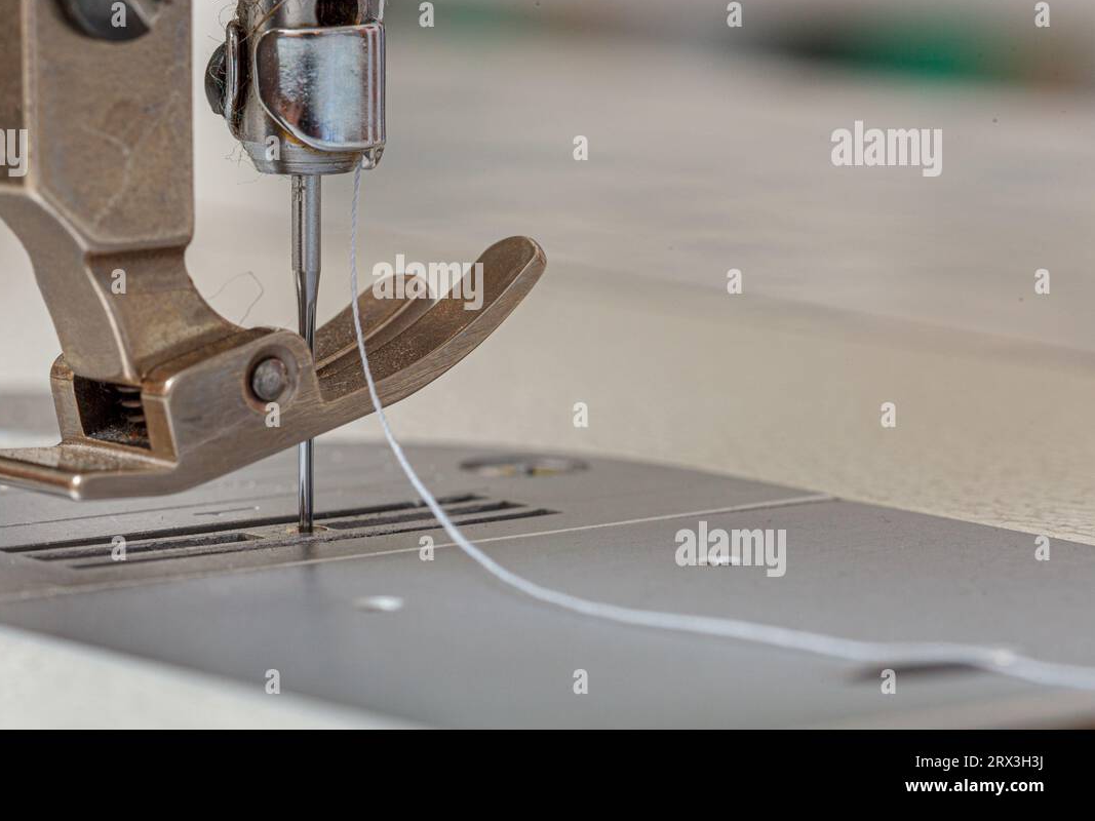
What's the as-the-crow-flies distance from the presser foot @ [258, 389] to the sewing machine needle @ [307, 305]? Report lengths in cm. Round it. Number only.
1
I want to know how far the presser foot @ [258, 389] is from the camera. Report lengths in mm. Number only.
180
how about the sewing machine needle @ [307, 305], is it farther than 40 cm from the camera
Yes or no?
No.
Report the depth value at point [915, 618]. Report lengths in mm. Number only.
169
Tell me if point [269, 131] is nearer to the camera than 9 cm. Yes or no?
No.
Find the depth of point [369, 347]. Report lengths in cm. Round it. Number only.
19
